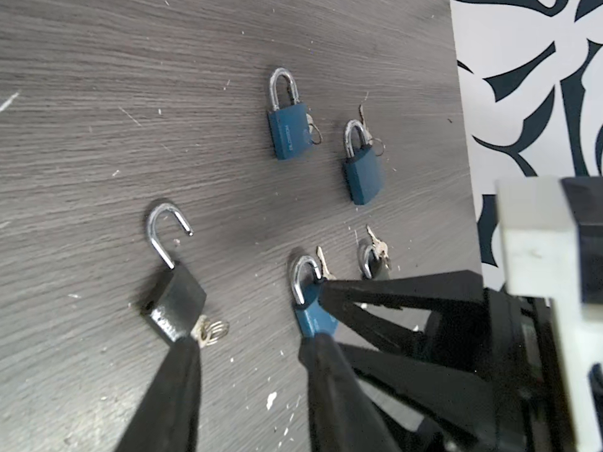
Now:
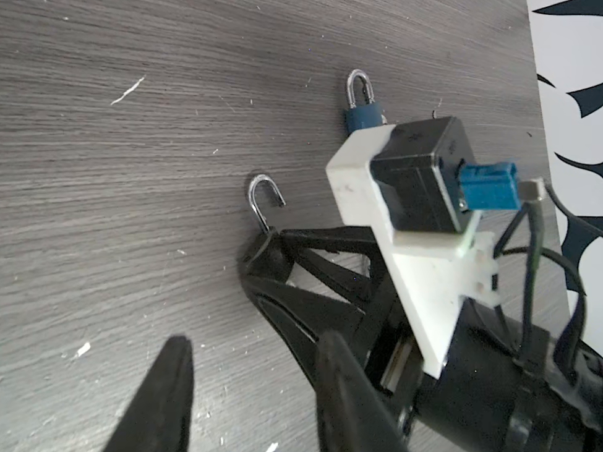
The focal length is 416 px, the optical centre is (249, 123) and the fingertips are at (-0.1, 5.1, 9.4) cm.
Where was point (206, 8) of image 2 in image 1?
[100, 6]
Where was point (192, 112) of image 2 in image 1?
[84, 130]
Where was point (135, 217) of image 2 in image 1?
[10, 265]
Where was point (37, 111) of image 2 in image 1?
out of view
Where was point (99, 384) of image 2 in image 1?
out of view
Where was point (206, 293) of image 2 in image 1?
[107, 338]
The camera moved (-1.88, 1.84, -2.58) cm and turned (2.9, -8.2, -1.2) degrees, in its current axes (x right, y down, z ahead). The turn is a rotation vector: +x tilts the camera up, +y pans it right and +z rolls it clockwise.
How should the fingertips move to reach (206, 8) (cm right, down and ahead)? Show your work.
In image 1: (100, 6)
Lens distortion: small
Without the rotation = (100, 6) rotated by (-2.9, 8.2, 1.2) degrees = (168, 30)
Disparity in x = 168 - 206 = -38 px
Pixels from centre = 168 - 249 = -81 px
Depth = (focal length · move right - pixels from centre · move ahead) / disparity = (416 · (-1.88) - (-81) · (-2.58)) / (-38) = (-782.08 - 208.98) / (-38) = -991.06 / (-38) = 26.1 cm
Right of the camera ≈ -2.7 cm
Down from the camera ≈ -6.7 cm
Offset = (right, down, depth) - fingertips = (-2.7, -6.7, 26.1) - (-0.1, 5.1, 9.4) = (-2.6, -11.8, 16.7) cm
Between the fingers? no
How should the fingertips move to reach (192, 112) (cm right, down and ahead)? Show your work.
In image 1: (84, 130)
Lens distortion: small
Without the rotation = (84, 130) rotated by (-2.9, 8.2, 1.2) degrees = (149, 148)
Disparity in x = 149 - 192 = -43 px
Pixels from centre = 149 - 249 = -100 px
Depth = (focal length · move right - pixels from centre · move ahead) / disparity = (416 · (-1.88) - (-100) · (-2.58)) / (-43) = (-782.08 - 258) / (-43) = -1040.08 / (-43) = 24.2 cm
Right of the camera = (x - centre x) · depth / focal length = (192 - 249) · 24.2 / 416 = -3.3 cm
Down from the camera = (y - centre y) · depth / focal length = (112 - 123) · 24.2 / 416 = -0.6 cm
Offset = (right, down, depth) - fingertips = (-3.3, -0.6, 24.2) - (-0.1, 5.1, 9.4) = (-3.2, -5.7, 14.8) cm
Between the fingers? no
